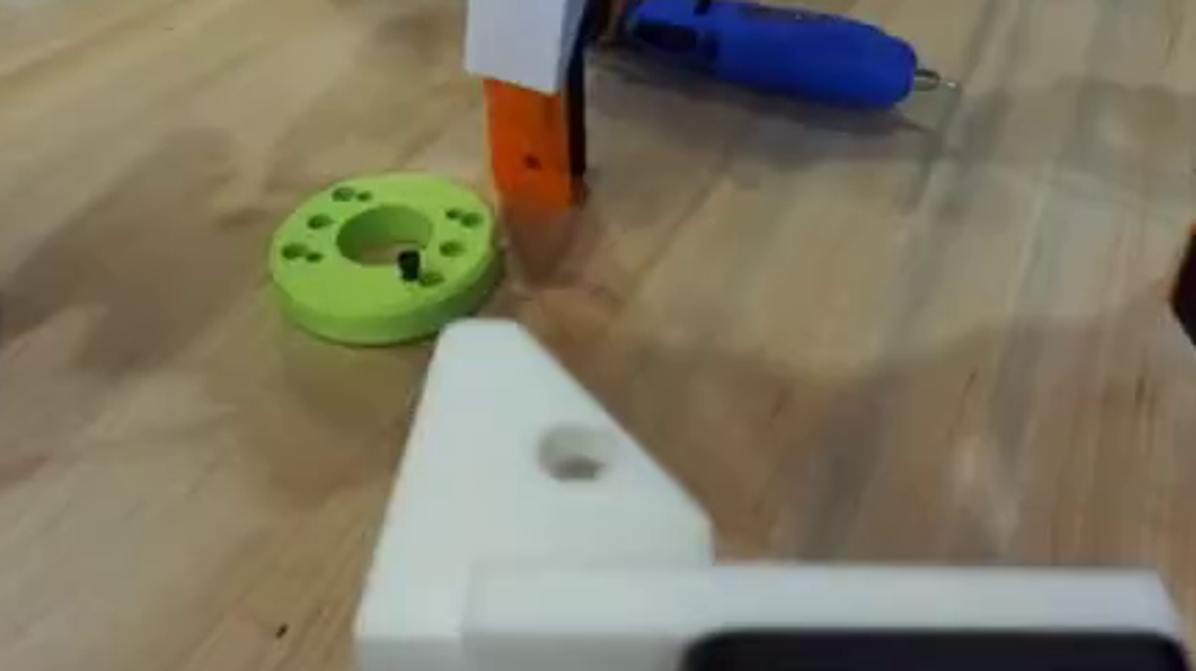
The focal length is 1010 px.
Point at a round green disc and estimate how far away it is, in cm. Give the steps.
Position in the image: (379, 252)
Edges: (269, 259), (498, 259)
Span in the image = 498 - 269 = 229 px
Real span ≈ 8.7 cm
Distance from the camera = focal length · real span / span in the image = 1010 · 8.7 / 229 = 38.4 cm
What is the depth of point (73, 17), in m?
0.565
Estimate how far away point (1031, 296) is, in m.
0.432
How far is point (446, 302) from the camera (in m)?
0.382
